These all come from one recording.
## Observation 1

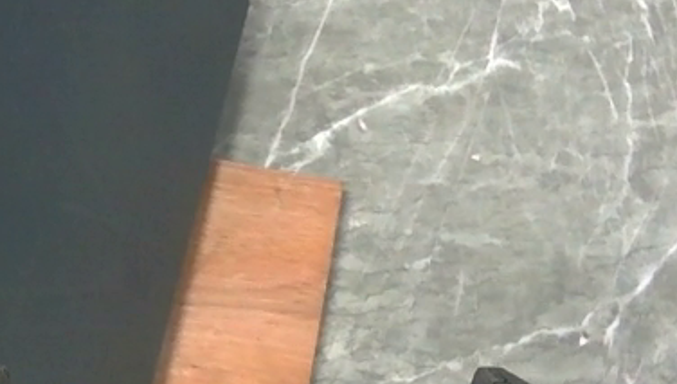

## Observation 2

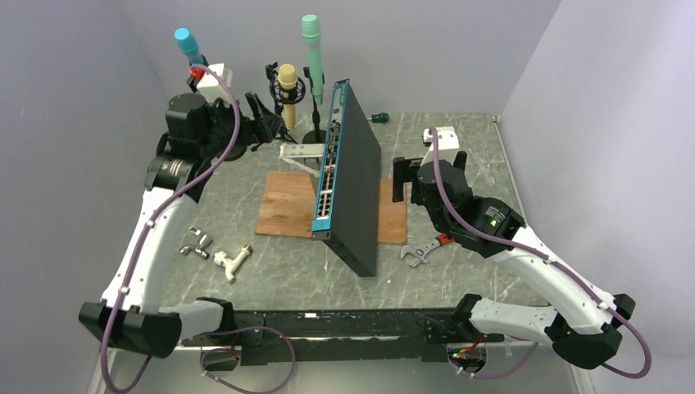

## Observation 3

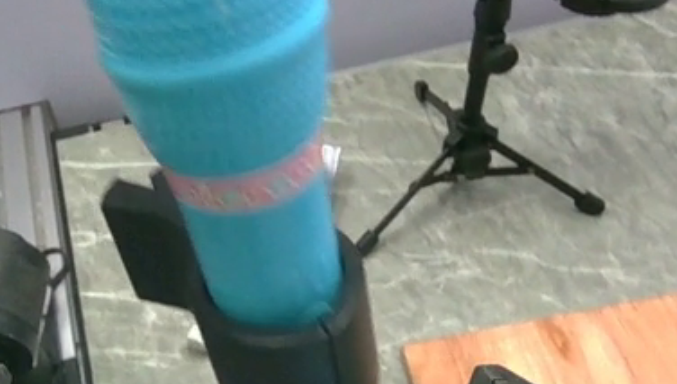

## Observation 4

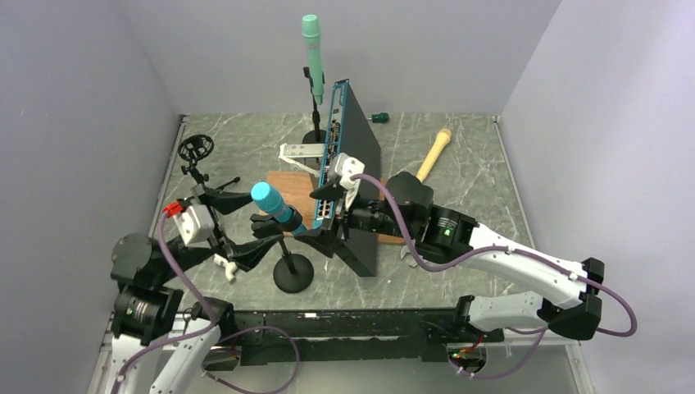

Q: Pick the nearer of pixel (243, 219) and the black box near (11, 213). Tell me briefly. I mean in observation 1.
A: The black box near (11, 213), it seems.
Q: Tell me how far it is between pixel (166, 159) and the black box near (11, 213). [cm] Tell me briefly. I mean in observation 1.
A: About 12.5 centimeters.
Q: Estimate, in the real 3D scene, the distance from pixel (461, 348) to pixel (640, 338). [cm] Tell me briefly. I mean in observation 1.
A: Just about 11.1 centimeters.
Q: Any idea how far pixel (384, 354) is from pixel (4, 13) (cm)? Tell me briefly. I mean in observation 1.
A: Approximately 28.0 centimeters.
